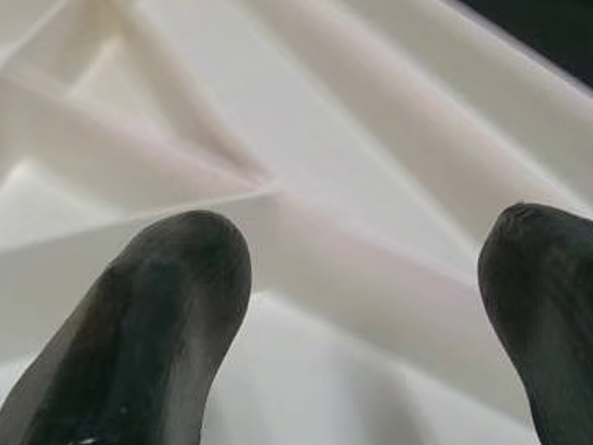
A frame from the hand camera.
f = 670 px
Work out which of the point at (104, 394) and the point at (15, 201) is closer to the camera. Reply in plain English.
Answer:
Pretty sure it's the point at (104, 394).
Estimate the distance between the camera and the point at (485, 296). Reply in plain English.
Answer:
Roughly 0.102 m.
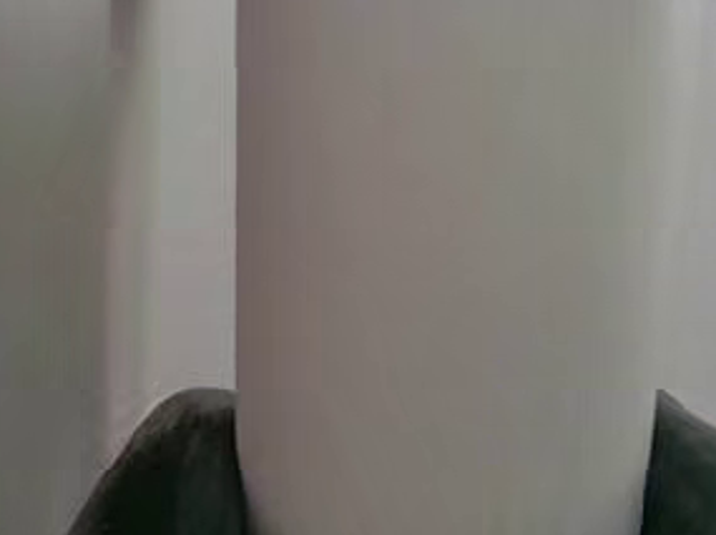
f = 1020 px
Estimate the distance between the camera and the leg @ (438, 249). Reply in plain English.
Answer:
Roughly 0.065 m.
